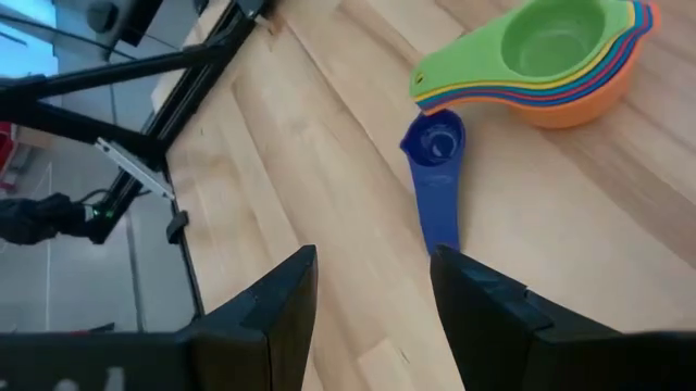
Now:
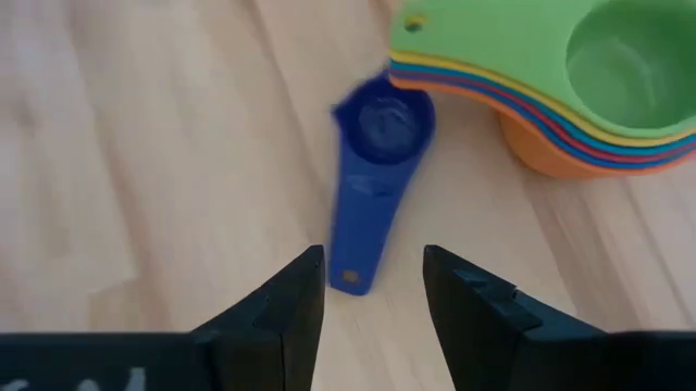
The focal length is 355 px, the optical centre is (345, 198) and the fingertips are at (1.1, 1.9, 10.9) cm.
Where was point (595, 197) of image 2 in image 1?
[613, 126]
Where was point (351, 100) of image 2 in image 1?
[408, 133]
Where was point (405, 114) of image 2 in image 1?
[446, 130]
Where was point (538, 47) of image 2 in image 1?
[485, 57]
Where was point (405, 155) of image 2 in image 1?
[452, 155]
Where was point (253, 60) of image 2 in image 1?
[352, 135]
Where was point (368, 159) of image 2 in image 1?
[428, 165]
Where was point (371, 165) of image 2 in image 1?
[429, 165]
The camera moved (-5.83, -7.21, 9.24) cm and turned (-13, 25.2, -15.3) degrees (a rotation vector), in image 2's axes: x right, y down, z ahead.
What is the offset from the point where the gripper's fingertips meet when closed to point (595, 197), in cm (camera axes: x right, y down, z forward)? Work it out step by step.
Same point in image 1: (613, 126)
Lens distortion: small
With the camera's turn undone = (613, 126) rotated by (13, -25.2, 15.3) degrees = (444, 106)
Parallax in x = 444 − 595 = -151 px
Pixels from centre = 444 − 345 = 99 px
Depth = (focal length × move right − pixels from centre × move ahead) ÷ parallax = (355 × (-5.83) − 99 × 9.24) ÷ (-151) = (-2069.65 − 914.76) ÷ (-151) = -2984.41 ÷ (-151) = 19.8 cm
Right of the camera = (x − centre x) × depth ÷ focal length = (595 − 345) × 19.8 ÷ 355 = 13.9 cm
Down from the camera = (y − centre y) × depth ÷ focal length = (197 − 198) × 19.8 ÷ 355 = -0.1 cm
Offset = (right, down, depth) − fingertips = (13.9, -0.1, 19.8) − (1.1, 1.9, 10.9) = (12.8, -2.0, 8.9) cm
Between the fingers? no
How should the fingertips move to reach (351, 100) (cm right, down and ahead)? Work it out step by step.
Same point in image 1: (408, 133)
Lens distortion: small
With the camera's turn undone = (408, 133) rotated by (13, -25.2, 15.3) degrees = (277, 42)
Parallax in x = 277 − 351 = -74 px
Pixels from centre = 277 − 345 = -68 px
Depth = (focal length × move right − pixels from centre × move ahead) ÷ parallax = (355 × (-5.83) − (-68) × 9.24) ÷ (-74) = (-2069.65 − (-628.32)) ÷ (-74) = -1441.33 ÷ (-74) = 19.5 cm
Right of the camera = (x − centre x) × depth ÷ focal length = (351 − 345) × 19.5 ÷ 355 = 0.3 cm
Down from the camera = (y − centre y) × depth ÷ focal length = (100 − 198) × 19.5 ÷ 355 = -5.4 cm
Offset = (right, down, depth) − fingertips = (0.3, -5.4, 19.5) − (1.1, 1.9, 10.9) = (-0.8, -7.3, 8.6) cm
Between the fingers? no
